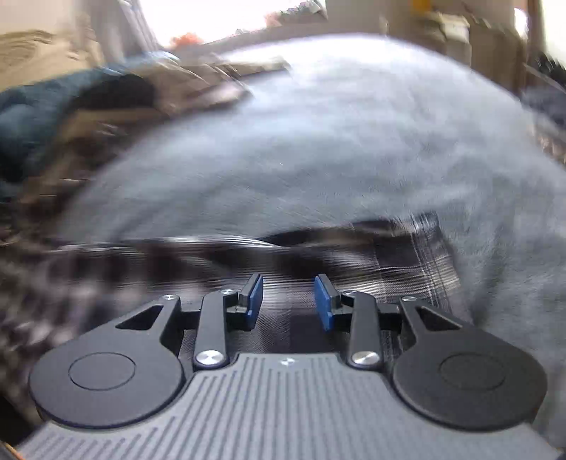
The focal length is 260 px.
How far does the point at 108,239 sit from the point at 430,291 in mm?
313

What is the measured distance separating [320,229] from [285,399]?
0.519 ft

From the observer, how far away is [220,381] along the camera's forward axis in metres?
0.05

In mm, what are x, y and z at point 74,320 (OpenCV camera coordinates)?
(-173, 69, 153)

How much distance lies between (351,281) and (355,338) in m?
0.08

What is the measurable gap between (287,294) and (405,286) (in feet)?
0.23

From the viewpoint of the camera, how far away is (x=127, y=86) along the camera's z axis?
530mm

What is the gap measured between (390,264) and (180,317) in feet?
0.41

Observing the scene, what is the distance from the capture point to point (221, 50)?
77.03 inches

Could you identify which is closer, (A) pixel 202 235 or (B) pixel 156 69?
(A) pixel 202 235

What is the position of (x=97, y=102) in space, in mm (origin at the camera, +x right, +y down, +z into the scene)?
(-505, -351, 494)

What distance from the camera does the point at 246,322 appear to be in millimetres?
97

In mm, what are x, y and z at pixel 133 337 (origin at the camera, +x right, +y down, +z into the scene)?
(-45, 29, 63)

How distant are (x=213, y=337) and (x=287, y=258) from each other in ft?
0.34

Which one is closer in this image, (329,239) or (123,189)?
(329,239)

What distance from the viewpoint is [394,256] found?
0.16m

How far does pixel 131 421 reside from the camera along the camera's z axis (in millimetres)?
36

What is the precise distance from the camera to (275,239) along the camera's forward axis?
203 millimetres

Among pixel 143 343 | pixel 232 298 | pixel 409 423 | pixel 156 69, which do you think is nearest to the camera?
pixel 409 423

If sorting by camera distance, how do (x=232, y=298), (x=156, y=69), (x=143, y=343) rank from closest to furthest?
(x=143, y=343)
(x=232, y=298)
(x=156, y=69)

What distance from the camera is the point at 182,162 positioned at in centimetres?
36.1

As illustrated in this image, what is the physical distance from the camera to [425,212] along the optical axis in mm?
199

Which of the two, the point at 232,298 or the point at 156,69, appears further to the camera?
the point at 156,69
